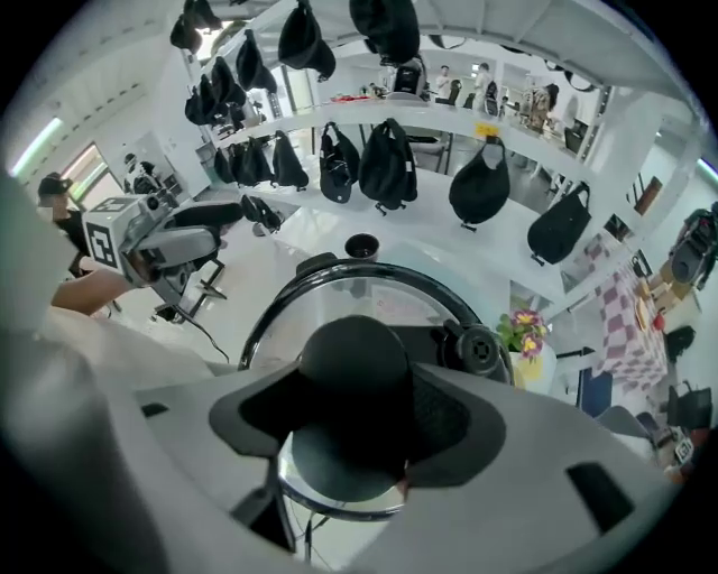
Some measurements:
The valve at pixel (484, 349) vs the surface at (402, 212), which is nearer the lens?
valve at pixel (484, 349)
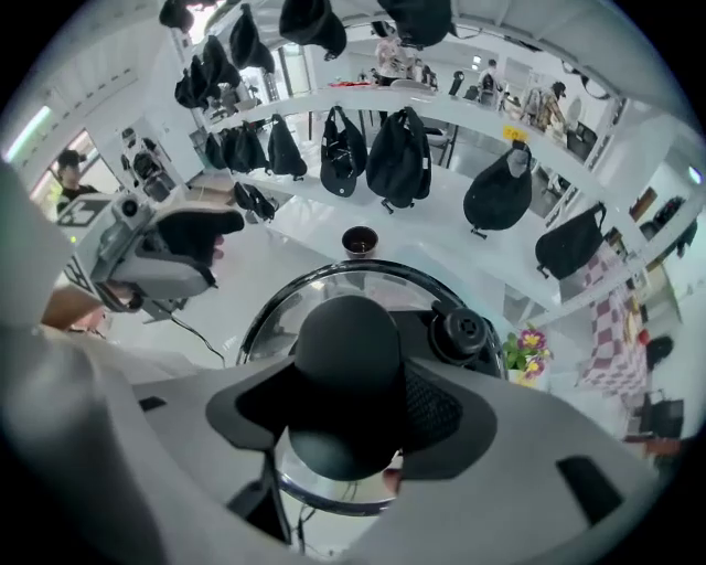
The surface at (463, 227) vs the lid knob at pixel (344, 353), which is nearer the lens?
lid knob at pixel (344, 353)
